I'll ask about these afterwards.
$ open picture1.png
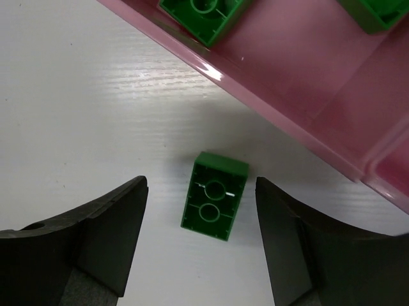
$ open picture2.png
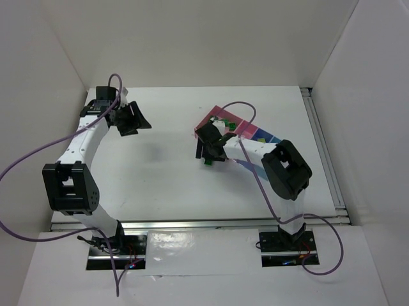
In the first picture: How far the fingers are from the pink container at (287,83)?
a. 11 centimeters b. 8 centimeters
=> b. 8 centimeters
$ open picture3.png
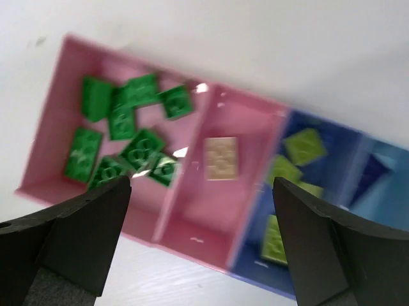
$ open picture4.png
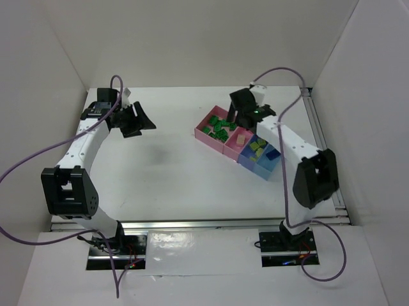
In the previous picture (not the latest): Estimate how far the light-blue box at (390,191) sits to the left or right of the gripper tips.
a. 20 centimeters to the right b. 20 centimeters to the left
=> a. 20 centimeters to the right
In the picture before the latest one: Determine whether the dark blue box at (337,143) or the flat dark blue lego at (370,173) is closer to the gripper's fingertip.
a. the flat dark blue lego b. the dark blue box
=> b. the dark blue box
